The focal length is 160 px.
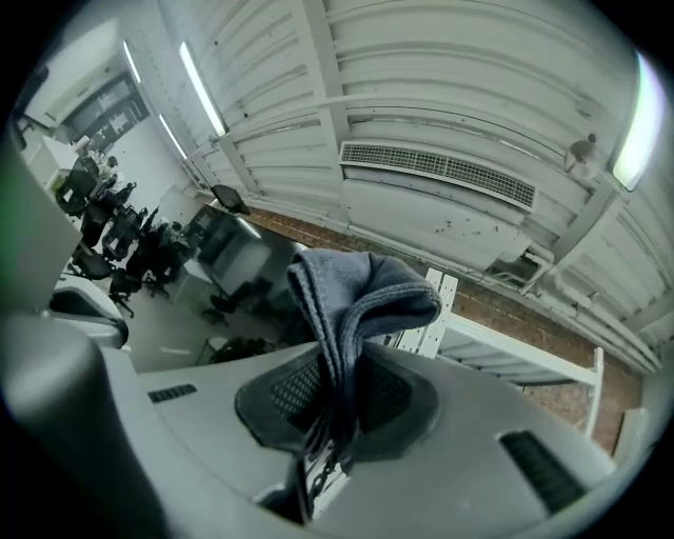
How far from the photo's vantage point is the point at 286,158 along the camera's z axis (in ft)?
5.395

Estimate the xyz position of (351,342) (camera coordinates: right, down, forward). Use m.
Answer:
(0.005, 0.043, 0.085)

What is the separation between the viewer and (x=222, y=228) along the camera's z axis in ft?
0.772

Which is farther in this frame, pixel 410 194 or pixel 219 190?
pixel 410 194

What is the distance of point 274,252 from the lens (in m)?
0.189

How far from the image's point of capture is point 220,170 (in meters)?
2.715

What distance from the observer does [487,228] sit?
0.759 m

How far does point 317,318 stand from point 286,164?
2.204m

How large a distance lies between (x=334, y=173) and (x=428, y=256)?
103.3 centimetres

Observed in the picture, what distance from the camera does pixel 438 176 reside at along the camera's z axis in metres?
0.750

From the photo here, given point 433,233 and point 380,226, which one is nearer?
point 433,233

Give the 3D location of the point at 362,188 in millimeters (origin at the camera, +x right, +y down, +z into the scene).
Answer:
(152, -563, 1093)

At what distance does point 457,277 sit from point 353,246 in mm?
944

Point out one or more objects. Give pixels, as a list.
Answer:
- grey cloth [358, 301]

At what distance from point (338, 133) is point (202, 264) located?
1251 millimetres

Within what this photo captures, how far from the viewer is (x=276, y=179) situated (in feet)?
6.844

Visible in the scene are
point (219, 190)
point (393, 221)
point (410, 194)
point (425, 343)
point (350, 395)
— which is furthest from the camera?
point (393, 221)

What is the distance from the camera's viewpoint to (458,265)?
1.056m
